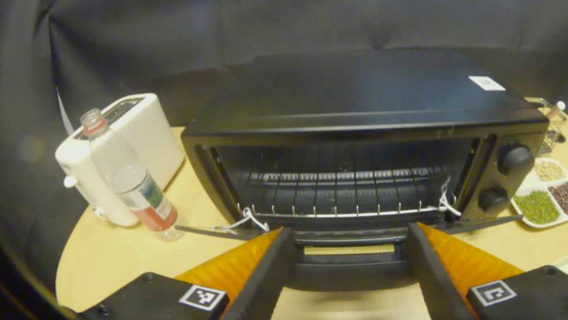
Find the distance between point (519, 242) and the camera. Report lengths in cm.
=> 20.6 centimeters
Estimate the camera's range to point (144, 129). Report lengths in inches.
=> 16.1 inches
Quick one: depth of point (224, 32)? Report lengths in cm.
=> 45.8 centimeters
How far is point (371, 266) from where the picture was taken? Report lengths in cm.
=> 13.9 centimeters
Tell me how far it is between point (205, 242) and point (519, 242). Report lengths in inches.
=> 16.6 inches
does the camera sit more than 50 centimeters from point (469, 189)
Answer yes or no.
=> no
